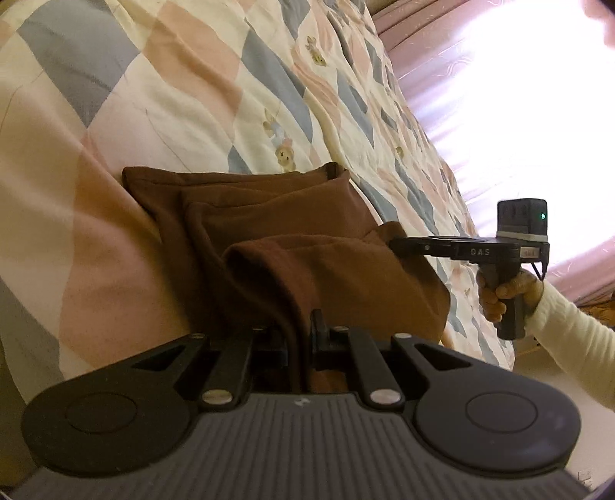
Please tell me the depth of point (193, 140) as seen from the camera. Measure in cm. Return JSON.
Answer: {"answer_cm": 20.7}
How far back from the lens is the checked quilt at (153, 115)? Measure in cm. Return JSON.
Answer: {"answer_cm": 18.2}
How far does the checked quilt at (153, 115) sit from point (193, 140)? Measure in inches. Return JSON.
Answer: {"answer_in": 1.6}
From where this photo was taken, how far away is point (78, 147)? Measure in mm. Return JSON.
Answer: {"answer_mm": 115}
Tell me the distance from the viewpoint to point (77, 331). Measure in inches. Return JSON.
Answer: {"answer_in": 3.8}
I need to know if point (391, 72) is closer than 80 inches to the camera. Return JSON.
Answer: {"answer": true}
